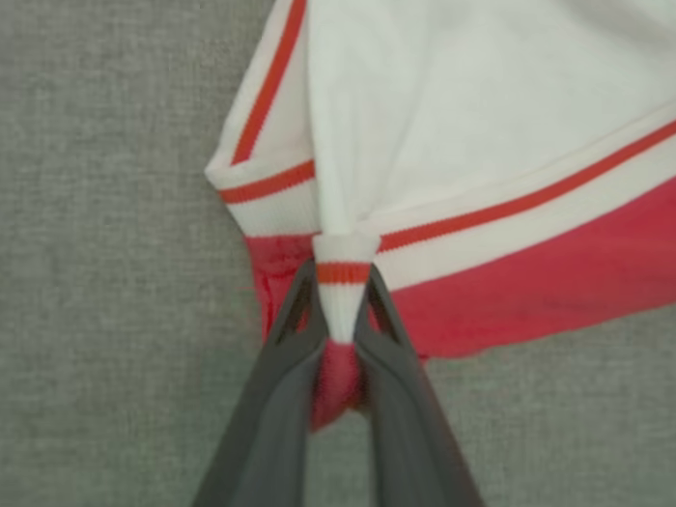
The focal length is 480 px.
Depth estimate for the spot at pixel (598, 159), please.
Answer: approx. 131 mm
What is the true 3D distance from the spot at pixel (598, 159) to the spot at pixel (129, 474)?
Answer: approx. 142 mm
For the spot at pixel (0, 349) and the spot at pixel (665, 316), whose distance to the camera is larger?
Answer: the spot at pixel (665, 316)
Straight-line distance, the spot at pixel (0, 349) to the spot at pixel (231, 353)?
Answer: approx. 49 mm
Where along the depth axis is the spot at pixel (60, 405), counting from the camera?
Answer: approx. 99 mm
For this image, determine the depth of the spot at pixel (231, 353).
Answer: approx. 108 mm
